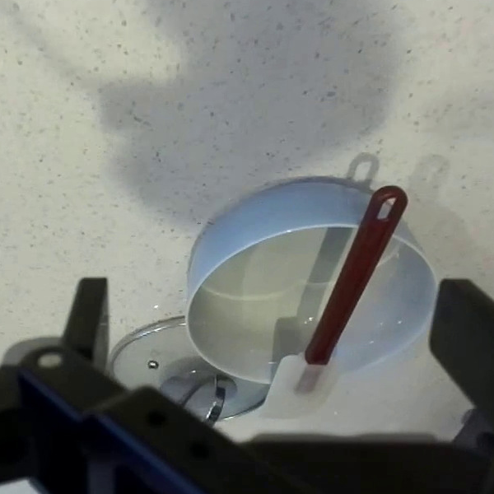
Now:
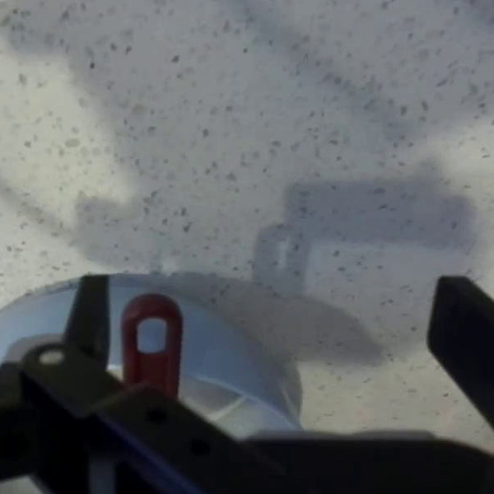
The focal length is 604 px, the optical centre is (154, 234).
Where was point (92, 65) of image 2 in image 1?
[361, 49]
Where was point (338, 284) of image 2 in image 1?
[459, 196]
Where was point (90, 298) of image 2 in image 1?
on the gripper
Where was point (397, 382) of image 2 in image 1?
[476, 267]
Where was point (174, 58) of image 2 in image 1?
[409, 50]
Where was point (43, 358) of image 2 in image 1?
on the gripper
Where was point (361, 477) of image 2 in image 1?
on the gripper
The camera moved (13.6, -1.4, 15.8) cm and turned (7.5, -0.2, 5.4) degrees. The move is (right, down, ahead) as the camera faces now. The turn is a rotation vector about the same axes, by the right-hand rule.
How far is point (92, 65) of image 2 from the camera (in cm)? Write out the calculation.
Match in image 1: (361, 49)
Lens distortion: small
With the camera's turn undone = (361, 49) rotated by (-7.5, 0.2, -5.4) degrees = (342, 114)
Parallax in x = 342 - 92 = 250 px
Pixels from centre = 342 - 154 = 188 px
Depth = (focal length × move right - pixels from centre × move ahead) / parallax = (604 × 13.6 - 188 × 15.8) / 250 = (8214.4 - 2970.4) / 250 = 5244 / 250 = 21.0 cm
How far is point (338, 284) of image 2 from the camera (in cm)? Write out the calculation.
Match in image 1: (459, 196)
Lens distortion: small
With the camera's turn undone = (459, 196) rotated by (-7.5, 0.2, -5.4) degrees = (460, 246)
Parallax in x = 460 - 338 = 122 px
Pixels from centre = 460 - 154 = 306 px
Depth = (focal length × move right - pixels from centre × move ahead) / parallax = (604 × 13.6 - 306 × 15.8) / 122 = (8214.4 - 4834.8) / 122 = 3379.6 / 122 = 27.7 cm
